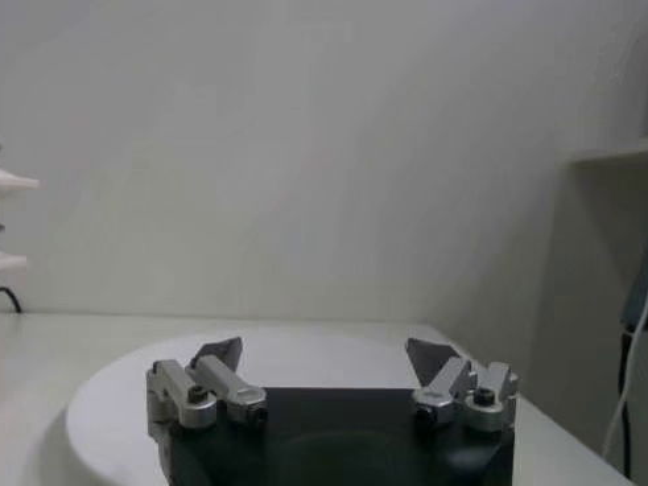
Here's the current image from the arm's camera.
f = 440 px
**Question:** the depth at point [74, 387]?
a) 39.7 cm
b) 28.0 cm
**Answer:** a

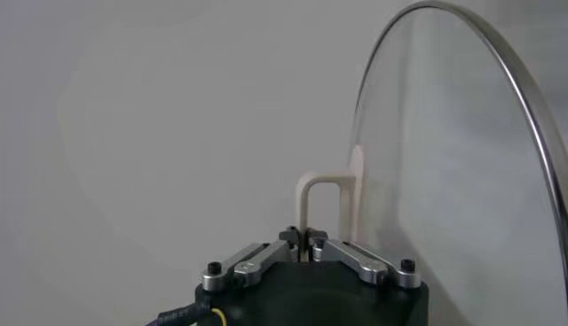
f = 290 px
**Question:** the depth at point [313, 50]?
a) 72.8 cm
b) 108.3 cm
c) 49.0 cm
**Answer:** c

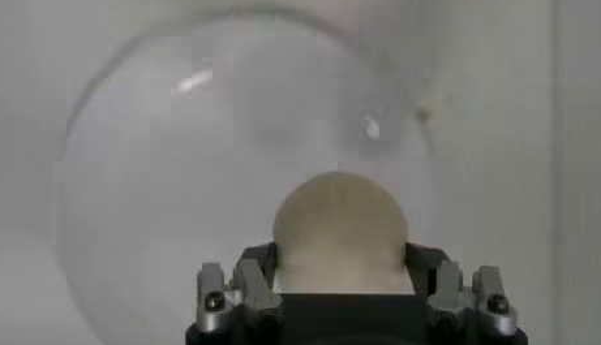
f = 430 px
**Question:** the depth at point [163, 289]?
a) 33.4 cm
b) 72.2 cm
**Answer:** a

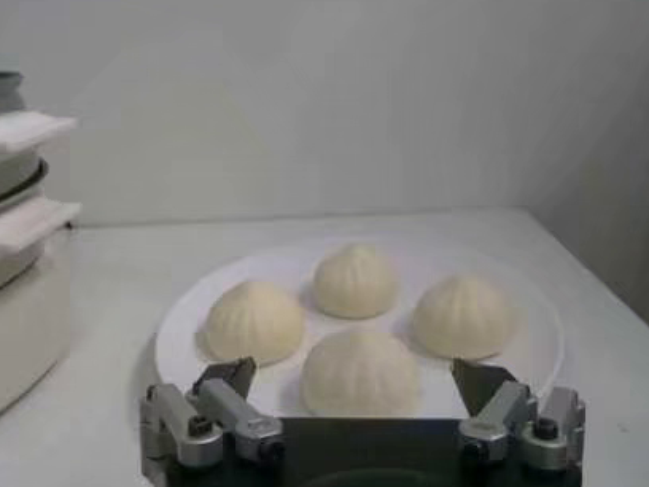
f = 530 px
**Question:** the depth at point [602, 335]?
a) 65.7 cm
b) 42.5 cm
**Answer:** b

